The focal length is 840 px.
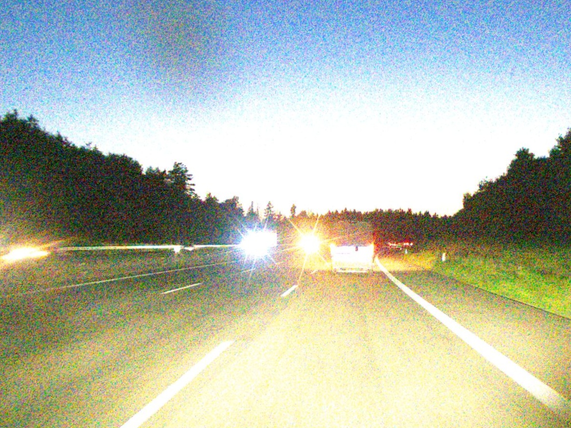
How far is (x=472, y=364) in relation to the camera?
10768mm

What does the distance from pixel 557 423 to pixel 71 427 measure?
13.6ft

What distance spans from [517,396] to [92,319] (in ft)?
33.9

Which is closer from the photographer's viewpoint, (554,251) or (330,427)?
(330,427)

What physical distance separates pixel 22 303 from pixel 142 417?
13890 millimetres

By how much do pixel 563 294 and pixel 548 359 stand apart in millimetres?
9241

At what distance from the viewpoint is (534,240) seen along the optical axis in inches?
1537

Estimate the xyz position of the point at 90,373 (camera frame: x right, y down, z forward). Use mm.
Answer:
(-2282, 1787, 10046)

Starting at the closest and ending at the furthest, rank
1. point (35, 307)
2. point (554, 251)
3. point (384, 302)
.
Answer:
1. point (35, 307)
2. point (384, 302)
3. point (554, 251)

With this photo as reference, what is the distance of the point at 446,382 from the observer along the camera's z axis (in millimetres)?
9426

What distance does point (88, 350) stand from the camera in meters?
11.9

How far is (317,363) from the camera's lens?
35.8ft

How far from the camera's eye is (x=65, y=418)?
7.50 m

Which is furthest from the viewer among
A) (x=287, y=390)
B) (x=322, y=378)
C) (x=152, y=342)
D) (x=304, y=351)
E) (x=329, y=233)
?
(x=329, y=233)

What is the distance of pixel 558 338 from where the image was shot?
45.5ft

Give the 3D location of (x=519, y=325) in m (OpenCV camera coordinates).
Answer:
(4.61, 2.09, 16.24)

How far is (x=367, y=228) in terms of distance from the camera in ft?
124

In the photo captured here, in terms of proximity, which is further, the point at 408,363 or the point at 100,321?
the point at 100,321

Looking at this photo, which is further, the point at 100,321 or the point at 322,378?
the point at 100,321

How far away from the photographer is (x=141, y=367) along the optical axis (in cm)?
1040

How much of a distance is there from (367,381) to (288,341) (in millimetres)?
3841

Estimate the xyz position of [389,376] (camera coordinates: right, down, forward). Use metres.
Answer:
(1.22, 1.82, 9.79)

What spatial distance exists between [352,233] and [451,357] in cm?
2628
